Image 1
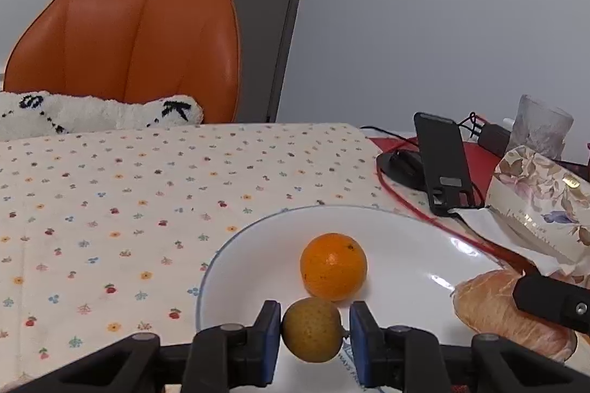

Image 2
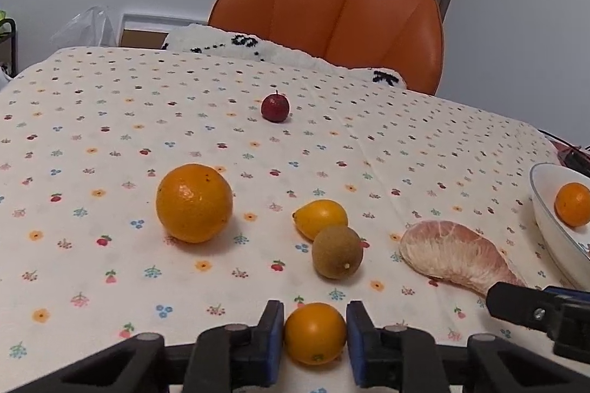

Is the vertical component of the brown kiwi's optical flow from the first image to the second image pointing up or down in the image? Up
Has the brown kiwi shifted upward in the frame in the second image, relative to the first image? Yes
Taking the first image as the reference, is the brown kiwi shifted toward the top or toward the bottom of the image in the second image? Toward the top
